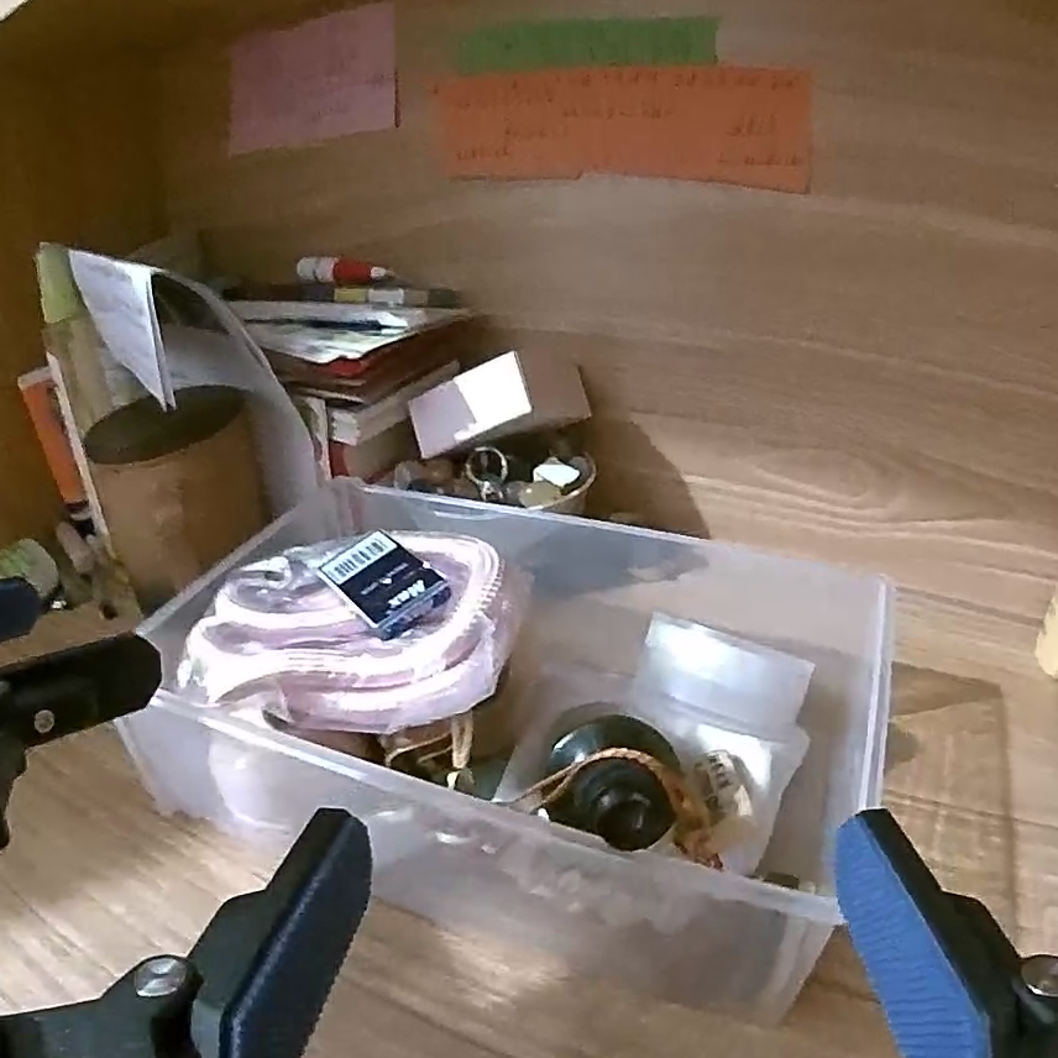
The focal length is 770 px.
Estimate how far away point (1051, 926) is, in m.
0.227
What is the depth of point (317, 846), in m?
0.096
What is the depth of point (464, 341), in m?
0.424
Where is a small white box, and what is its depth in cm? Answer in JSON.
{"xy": [511, 396], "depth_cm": 36.1}
